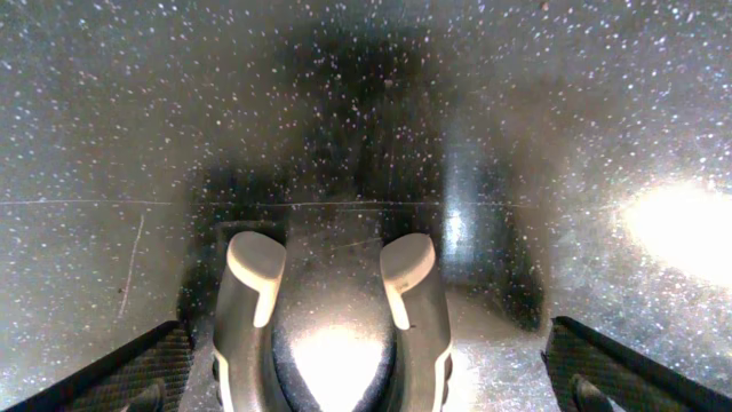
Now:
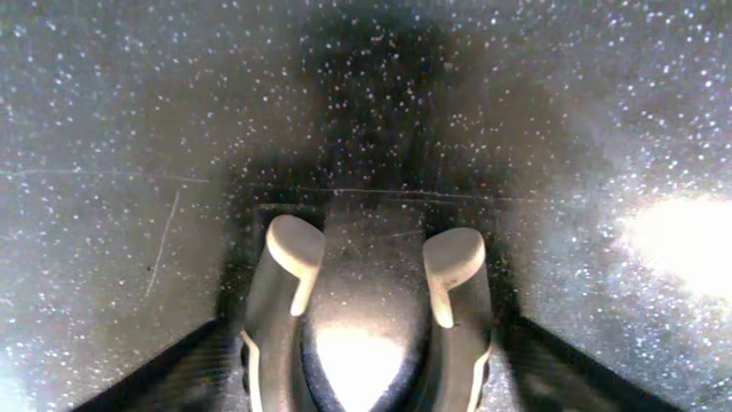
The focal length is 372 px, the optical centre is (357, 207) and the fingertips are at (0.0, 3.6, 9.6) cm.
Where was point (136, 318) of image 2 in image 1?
[110, 340]
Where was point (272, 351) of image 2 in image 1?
[241, 363]
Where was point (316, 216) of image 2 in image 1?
[277, 231]
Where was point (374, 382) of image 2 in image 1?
[349, 387]
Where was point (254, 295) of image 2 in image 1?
[220, 311]
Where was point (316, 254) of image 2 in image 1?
[274, 268]
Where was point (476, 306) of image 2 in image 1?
[432, 307]
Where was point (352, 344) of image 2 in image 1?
[325, 350]
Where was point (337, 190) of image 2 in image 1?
[295, 204]
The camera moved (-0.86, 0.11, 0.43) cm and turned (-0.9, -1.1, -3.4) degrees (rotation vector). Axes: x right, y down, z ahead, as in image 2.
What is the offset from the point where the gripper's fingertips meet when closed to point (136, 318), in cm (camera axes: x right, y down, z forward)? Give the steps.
Same point in image 1: (110, 340)
Lens distortion: small
Corrected for the turn = (110, 340) rotated by (0.9, 1.1, 3.4) degrees = (114, 317)
Shift in x = 114 - 136 = -22 px
Pixels from centre = 114 - 357 = -243 px
Depth = (focal length × move right - pixels from centre × move ahead) / shift = (372 × (-0.86) - (-243) × 0.43) / (-22) = (-319.92 - (-104.49)) / (-22) = -215.43 / (-22) = 9.8 cm
Right of the camera = (x - centre x) × depth / focal length = (136 - 357) × 9.8 / 372 = -5.8 cm
Down from the camera = (y - centre y) × depth / focal length = (318 - 207) × 9.8 / 372 = 2.9 cm
Offset = (right, down, depth) - fingertips = (-5.8, 2.9, 9.8) - (0.0, 3.6, 9.6) = (-5.8, -0.7, 0.2) cm
Would the fingertips close on that exact spot? no
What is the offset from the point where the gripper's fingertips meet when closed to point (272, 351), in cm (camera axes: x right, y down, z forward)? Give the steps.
Same point in image 1: (241, 363)
Lens distortion: small
Corrected for the turn = (241, 363) rotated by (0.9, 1.1, 3.4) degrees = (241, 348)
Shift in x = 241 - 272 = -31 px
Pixels from centre = 241 - 357 = -116 px
Depth = (focal length × move right - pixels from centre × move ahead) / shift = (372 × (-0.86) - (-116) × 0.43) / (-31) = (-319.92 - (-49.88)) / (-31) = -270.04 / (-31) = 8.7 cm
Right of the camera = (x - centre x) × depth / focal length = (272 - 357) × 8.7 / 372 = -2.0 cm
Down from the camera = (y - centre y) × depth / focal length = (351 - 207) × 8.7 / 372 = 3.4 cm
Offset = (right, down, depth) - fingertips = (-2.0, 3.4, 8.7) - (0.0, 3.6, 9.6) = (-2.0, -0.2, -0.9) cm
Would the fingertips close on that exact spot? yes
